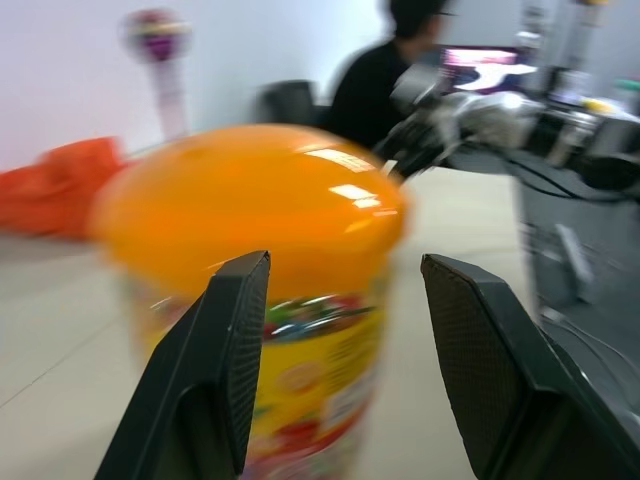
### How far is it from the point at (610, 160) over to the point at (435, 125)?
A. 8.1 cm B. 16.5 cm
B.

### How far into the scene is the point at (514, 465), counting from the camera?
A. 16.1 cm B. 6.3 cm C. 10.1 cm
B.

### The point at (560, 133) and the point at (507, 298): which of them is farther from the lens?
A. the point at (560, 133) B. the point at (507, 298)
A.

### Distance of the point at (250, 256) from the lens?
A. 9.4 cm B. 4.6 cm
A.

### What's the range from the camera to the point at (591, 153)?
A. 36.8 cm B. 18.1 cm
A.

### what is distance of the point at (435, 125) to the camera
A. 71.2 cm B. 215.5 cm C. 123.9 cm D. 40.9 cm
D.

### The point at (610, 160) — depth?
A. 36.5 cm B. 17.3 cm C. 8.2 cm D. 3.9 cm
A.

